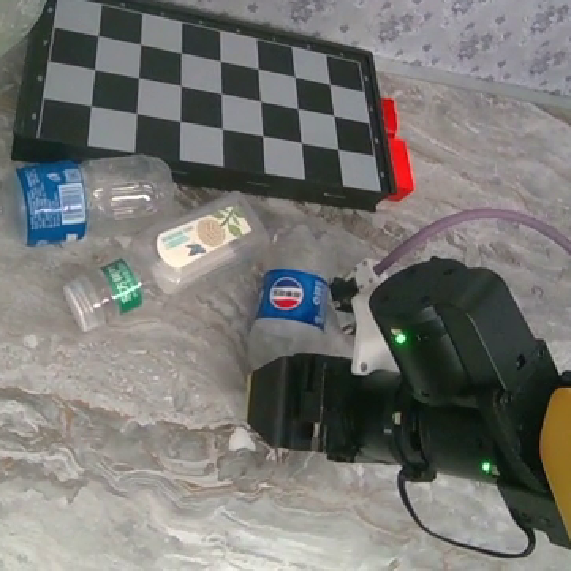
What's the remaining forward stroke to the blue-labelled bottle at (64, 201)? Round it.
34 cm.
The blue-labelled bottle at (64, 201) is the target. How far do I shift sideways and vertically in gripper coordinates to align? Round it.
Left: 12 cm; down: 13 cm.
